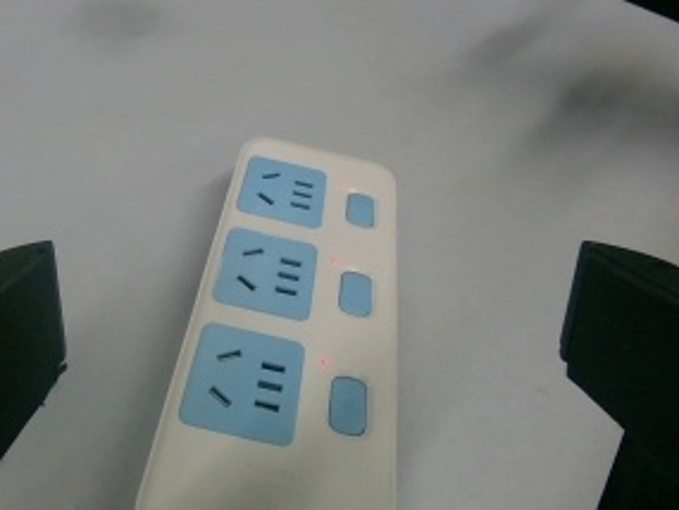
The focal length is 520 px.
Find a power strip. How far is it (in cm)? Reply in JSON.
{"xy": [277, 434], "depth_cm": 15.1}
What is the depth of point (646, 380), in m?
0.070
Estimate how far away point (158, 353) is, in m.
0.194
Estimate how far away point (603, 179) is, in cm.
29.8
